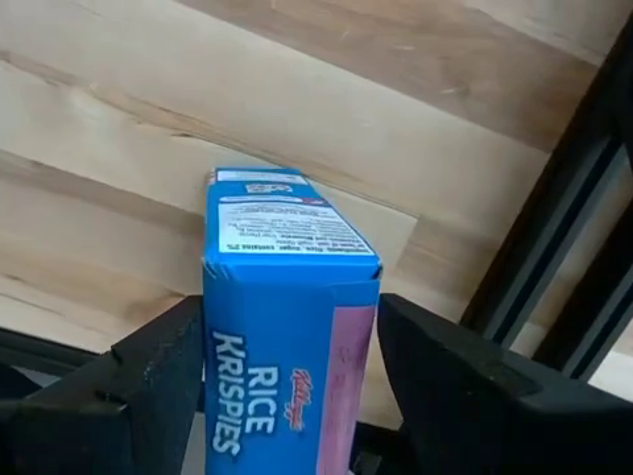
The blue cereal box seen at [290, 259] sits 0.021 m from the gripper's fingertips.
